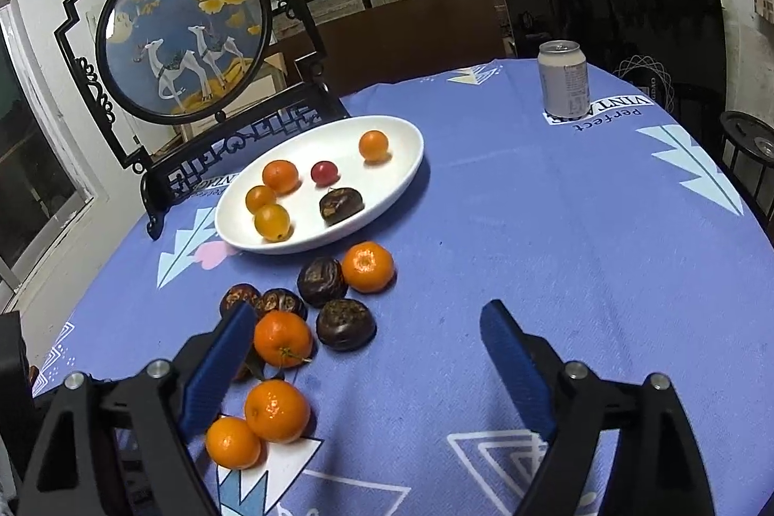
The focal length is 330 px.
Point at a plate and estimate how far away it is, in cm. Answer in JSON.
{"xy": [335, 140], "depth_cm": 45.2}
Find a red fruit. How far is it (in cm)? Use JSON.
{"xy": [323, 172], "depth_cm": 36.9}
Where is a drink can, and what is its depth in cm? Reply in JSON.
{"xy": [563, 66], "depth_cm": 29.8}
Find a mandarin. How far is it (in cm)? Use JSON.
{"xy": [275, 408], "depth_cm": 15.5}
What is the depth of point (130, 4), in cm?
33.5
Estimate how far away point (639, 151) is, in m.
0.243
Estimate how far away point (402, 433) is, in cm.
15.5
